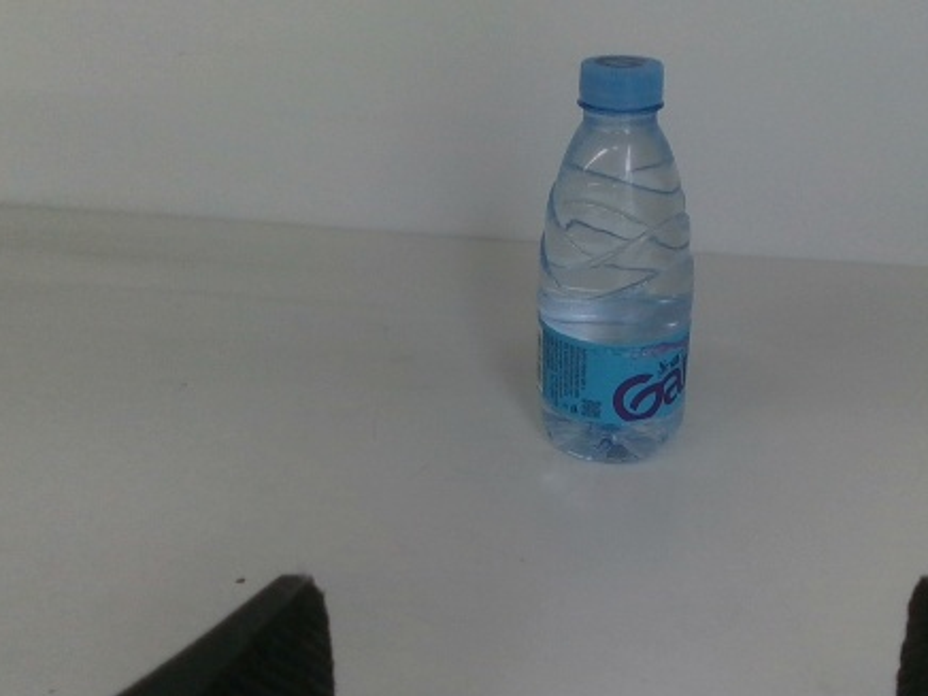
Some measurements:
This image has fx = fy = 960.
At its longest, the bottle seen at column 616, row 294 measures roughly 17cm.
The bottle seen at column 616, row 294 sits 38cm from the camera.
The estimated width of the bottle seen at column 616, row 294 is 6cm.
